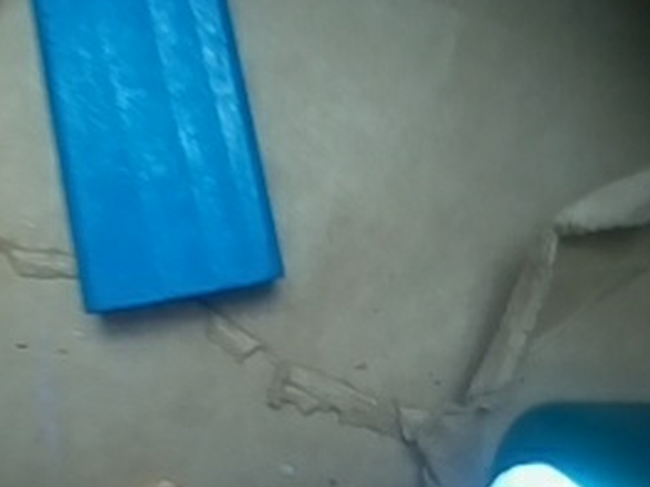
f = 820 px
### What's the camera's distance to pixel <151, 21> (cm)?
I'd say 11.7 centimetres.

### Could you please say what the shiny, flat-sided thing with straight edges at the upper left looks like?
A blue rectangular block

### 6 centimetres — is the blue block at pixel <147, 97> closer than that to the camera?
nope

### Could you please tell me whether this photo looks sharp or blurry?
Somewhat blurry

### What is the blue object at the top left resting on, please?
It is resting on a pale, greyish surface with cracks or creases.

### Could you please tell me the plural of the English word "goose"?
Geese

